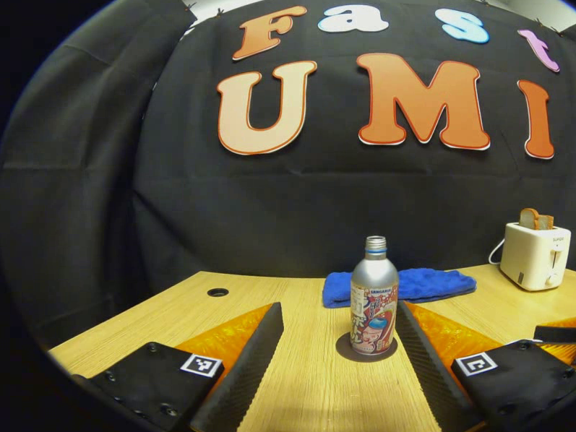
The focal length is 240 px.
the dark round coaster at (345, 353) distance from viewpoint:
10.7 in.
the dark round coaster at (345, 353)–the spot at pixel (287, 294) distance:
9.7 in.
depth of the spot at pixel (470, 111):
16.3 in.
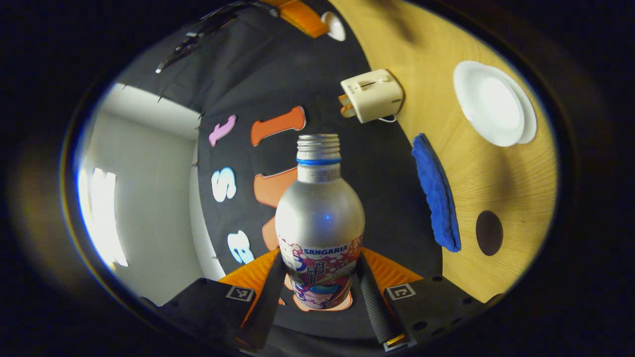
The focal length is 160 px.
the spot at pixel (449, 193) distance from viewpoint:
10.7 in.
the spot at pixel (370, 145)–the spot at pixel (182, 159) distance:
71.1 in.
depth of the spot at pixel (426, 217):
16.8 in.
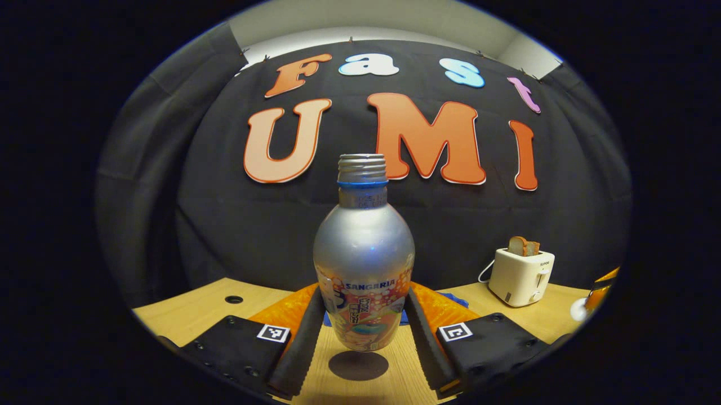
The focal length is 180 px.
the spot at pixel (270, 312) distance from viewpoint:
3.3 in.
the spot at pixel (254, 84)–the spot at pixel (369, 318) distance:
35.5 in.
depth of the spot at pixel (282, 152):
18.0 in.
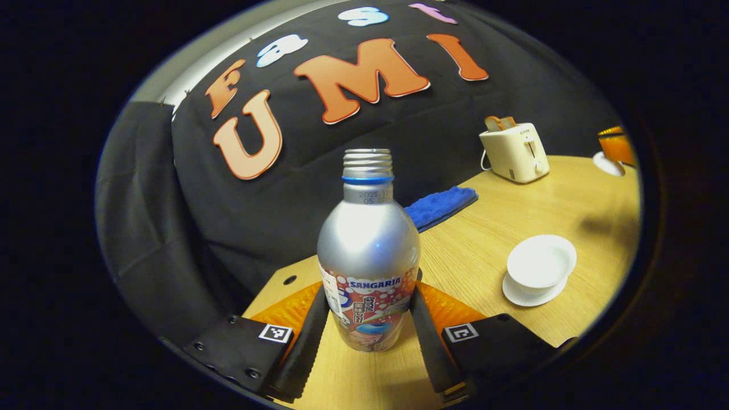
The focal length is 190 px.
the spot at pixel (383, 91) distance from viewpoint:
17.5 in.
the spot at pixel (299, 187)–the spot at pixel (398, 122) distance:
14.8 in.
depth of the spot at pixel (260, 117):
17.9 in.
